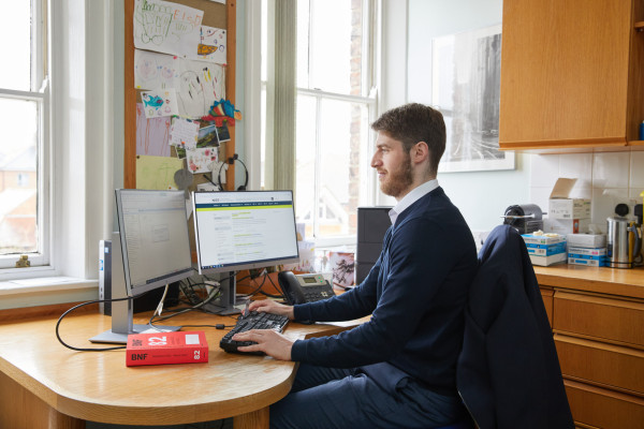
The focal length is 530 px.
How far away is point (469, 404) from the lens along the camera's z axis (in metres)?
1.36

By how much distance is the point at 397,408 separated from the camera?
1472mm

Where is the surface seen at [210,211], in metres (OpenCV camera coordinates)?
(-0.43, -0.01, 2.05)

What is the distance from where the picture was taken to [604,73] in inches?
102

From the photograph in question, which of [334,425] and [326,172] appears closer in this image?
[334,425]

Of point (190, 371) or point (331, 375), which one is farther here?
point (331, 375)

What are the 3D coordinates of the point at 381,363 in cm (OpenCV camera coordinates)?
(18, 45, 160)

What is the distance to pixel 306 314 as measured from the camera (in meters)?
1.87

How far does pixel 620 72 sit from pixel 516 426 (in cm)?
197

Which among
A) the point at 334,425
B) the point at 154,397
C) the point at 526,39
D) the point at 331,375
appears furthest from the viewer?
the point at 526,39

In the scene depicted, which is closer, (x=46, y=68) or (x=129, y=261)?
(x=129, y=261)

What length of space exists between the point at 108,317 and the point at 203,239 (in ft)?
1.54

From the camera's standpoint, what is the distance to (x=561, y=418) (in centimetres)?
138

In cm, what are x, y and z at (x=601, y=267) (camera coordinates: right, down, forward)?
(141, 27, 267)

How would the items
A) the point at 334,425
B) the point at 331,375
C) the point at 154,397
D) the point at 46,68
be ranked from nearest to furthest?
1. the point at 154,397
2. the point at 334,425
3. the point at 331,375
4. the point at 46,68

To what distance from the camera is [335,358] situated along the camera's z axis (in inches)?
56.6

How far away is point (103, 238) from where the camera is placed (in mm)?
2244

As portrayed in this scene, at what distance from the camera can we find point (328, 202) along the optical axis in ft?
12.5

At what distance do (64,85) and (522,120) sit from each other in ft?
7.53

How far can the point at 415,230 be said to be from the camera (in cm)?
147

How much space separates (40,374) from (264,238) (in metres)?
1.04

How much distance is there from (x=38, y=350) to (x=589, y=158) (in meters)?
2.82

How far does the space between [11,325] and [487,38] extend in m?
3.06
